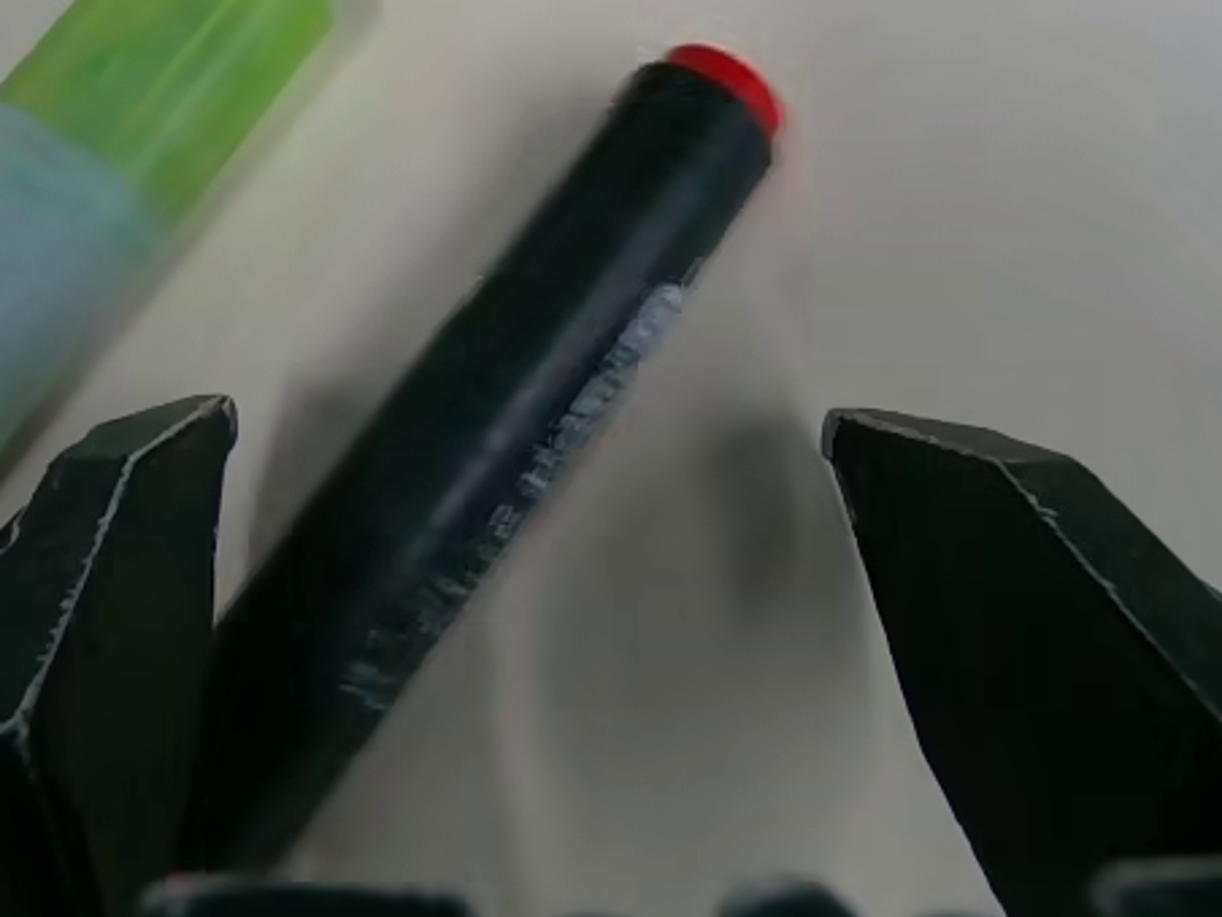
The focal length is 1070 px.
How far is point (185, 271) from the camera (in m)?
0.138
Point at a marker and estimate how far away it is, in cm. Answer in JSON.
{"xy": [323, 637], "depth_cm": 9.6}
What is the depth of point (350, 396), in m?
0.130
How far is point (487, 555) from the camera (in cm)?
10.7
